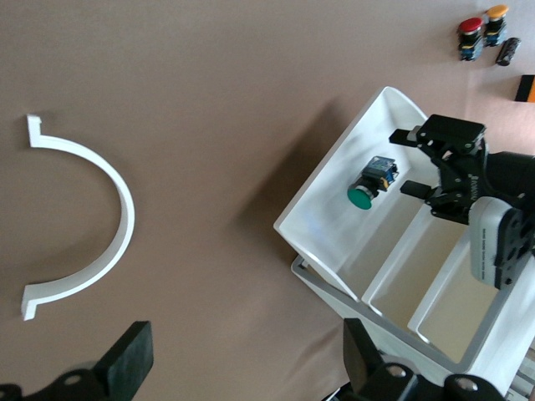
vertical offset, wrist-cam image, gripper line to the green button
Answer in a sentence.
In the gripper frame, the vertical correction needed to align with the green button is 4.6cm up.

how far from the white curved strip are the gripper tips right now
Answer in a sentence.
The distance separating the white curved strip from the fingertips is 26.2cm.

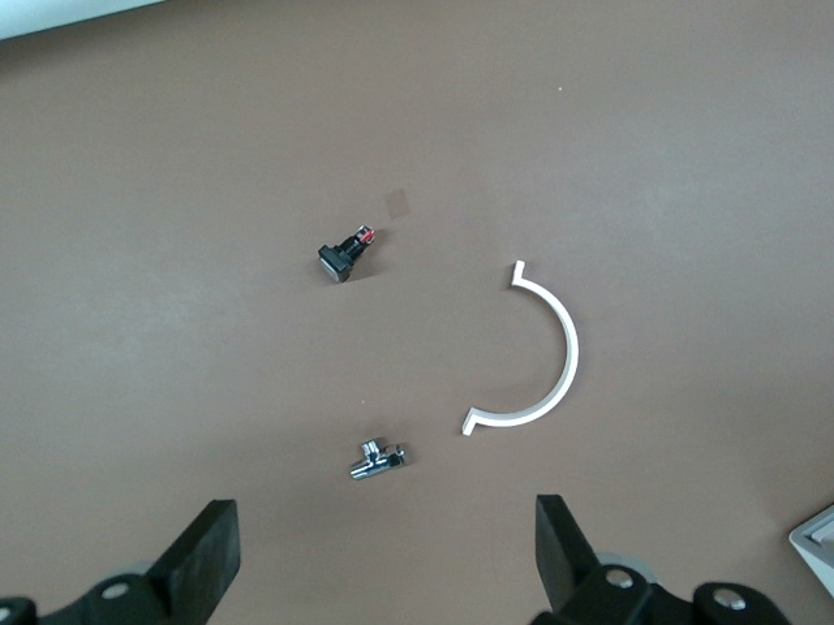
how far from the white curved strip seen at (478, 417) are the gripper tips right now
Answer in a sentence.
The distance separating the white curved strip seen at (478, 417) from the fingertips is 38.4cm.

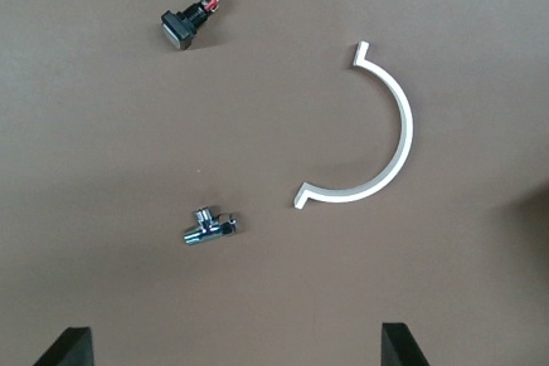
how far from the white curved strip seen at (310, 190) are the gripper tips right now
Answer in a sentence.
The distance separating the white curved strip seen at (310, 190) from the fingertips is 38.1cm.

